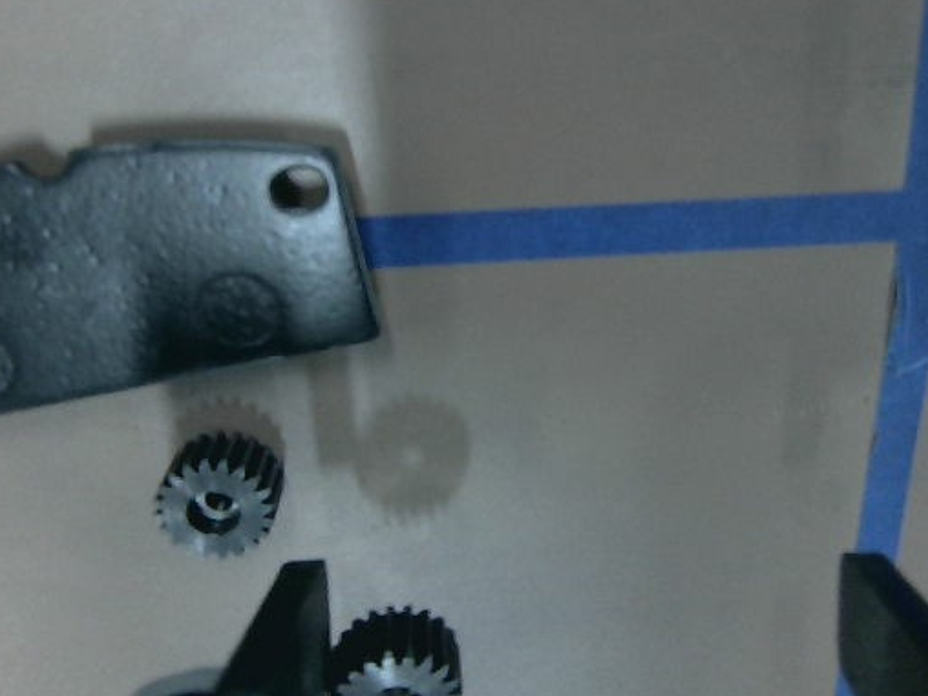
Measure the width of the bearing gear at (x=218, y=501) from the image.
around 0.020 m
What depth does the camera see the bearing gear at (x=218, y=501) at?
around 0.159 m
